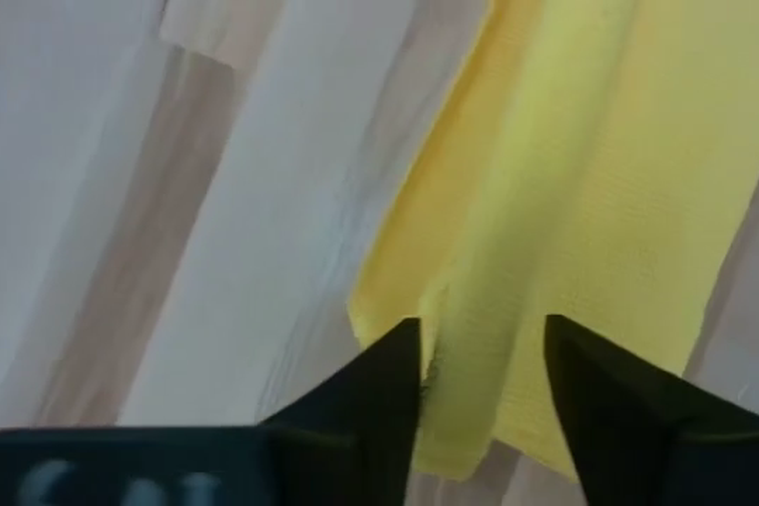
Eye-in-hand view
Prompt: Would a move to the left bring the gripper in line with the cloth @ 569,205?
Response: Nope.

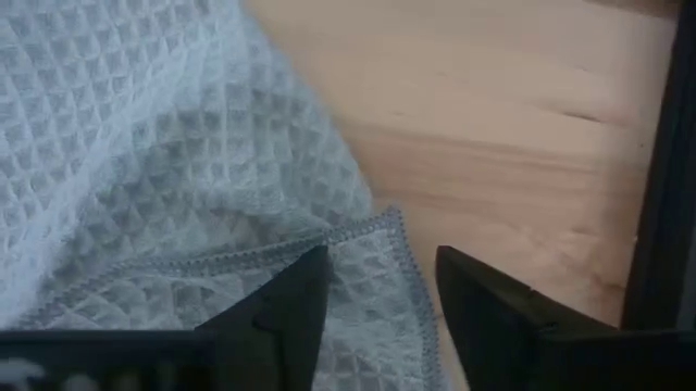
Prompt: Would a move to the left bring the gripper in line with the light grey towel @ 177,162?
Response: Yep.

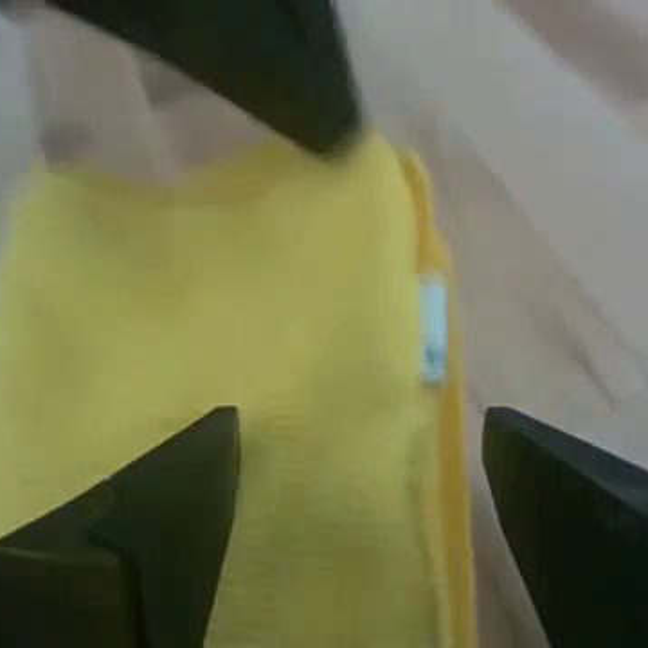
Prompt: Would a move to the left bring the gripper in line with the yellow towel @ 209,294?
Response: Yep.

